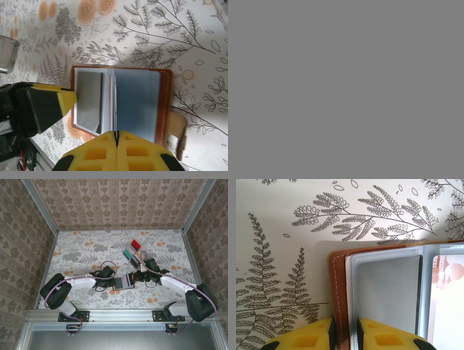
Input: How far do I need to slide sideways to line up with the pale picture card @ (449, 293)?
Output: Right 3.2 in
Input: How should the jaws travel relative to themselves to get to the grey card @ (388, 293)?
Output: Right 1.1 in, then up 0.5 in, then forward 0.6 in
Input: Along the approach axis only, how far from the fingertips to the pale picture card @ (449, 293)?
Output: 1.1 in
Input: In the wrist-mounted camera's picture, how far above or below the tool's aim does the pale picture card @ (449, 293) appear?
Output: Up 0.2 in
